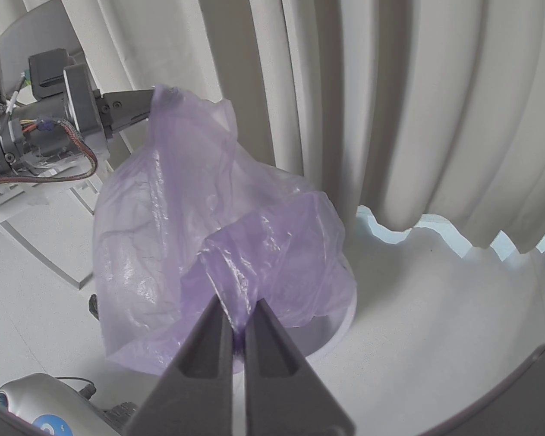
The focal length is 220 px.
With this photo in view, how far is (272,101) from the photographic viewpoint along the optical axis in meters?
0.345

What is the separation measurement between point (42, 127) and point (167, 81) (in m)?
0.392

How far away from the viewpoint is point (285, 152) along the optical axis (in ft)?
1.399

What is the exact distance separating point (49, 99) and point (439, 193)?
2.473 feet

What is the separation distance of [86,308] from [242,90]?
2.577 feet

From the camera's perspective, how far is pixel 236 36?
295 mm

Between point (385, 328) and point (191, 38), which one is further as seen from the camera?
point (385, 328)

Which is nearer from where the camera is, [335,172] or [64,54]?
[64,54]

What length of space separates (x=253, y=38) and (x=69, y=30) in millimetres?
558

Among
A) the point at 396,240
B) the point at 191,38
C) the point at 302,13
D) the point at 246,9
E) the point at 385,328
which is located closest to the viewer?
the point at 302,13

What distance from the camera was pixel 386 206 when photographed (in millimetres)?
565

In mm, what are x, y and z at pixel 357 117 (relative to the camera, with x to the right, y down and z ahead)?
(147, -161, 340)

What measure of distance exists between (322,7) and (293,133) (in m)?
0.217

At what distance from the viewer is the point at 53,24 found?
0.273m

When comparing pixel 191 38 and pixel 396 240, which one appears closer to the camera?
pixel 191 38

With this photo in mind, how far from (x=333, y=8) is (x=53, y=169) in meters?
0.422

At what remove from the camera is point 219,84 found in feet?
1.079

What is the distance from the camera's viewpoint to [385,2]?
222 mm

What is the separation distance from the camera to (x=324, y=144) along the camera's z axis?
0.439 m

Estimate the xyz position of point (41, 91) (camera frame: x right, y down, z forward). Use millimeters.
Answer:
(-168, -86, 90)

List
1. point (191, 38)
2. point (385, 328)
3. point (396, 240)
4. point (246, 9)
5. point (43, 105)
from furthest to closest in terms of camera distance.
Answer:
point (396, 240) > point (385, 328) > point (191, 38) > point (246, 9) > point (43, 105)

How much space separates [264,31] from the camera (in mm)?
252

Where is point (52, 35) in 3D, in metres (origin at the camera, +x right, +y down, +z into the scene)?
(-0.609, -0.492, 0.292)
